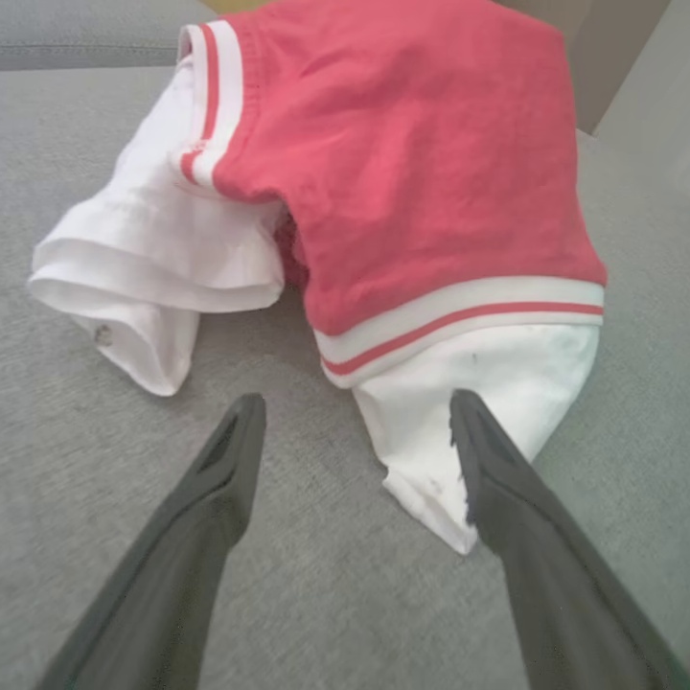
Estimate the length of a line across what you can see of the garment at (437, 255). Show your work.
Physical size ≈ 17.6 cm
Edge pixels: (154, 108), (597, 338)
Size in the image = √((597 − 154)² + (338 − 108)²) = 499 px
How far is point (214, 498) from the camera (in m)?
0.08
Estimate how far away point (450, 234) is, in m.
0.15
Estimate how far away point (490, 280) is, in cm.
15.6
